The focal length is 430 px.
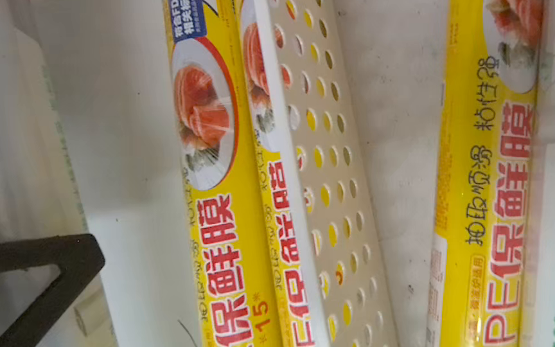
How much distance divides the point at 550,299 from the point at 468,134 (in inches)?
2.55

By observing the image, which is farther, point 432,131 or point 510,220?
point 432,131

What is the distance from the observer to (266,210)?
0.205m

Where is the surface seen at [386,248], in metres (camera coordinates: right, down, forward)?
(0.057, 0.036, 0.218)

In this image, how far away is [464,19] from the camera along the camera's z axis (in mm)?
158

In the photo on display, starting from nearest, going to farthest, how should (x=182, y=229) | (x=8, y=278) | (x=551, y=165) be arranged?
1. (x=551, y=165)
2. (x=8, y=278)
3. (x=182, y=229)

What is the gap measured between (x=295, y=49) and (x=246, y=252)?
9.4 centimetres

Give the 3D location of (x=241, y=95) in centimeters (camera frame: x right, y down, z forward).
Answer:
(-1.5, -3.5, 21.6)

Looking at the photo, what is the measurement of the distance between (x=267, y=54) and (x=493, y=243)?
0.108 m

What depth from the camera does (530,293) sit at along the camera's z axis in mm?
155

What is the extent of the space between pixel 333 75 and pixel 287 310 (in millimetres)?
101

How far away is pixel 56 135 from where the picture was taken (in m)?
0.219

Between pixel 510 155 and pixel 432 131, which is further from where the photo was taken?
pixel 432 131

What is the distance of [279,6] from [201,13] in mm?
71

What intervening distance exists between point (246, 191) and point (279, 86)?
7.4 cm

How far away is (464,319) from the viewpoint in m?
0.163

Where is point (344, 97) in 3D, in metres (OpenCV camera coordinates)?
(0.034, -0.035, 0.210)

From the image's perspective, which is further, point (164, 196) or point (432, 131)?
point (164, 196)

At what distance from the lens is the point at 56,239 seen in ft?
0.646

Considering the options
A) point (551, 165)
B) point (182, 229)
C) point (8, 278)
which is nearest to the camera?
point (551, 165)

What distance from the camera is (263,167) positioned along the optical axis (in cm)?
20.3

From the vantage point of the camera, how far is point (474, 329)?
0.162m

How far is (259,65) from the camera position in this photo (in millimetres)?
199
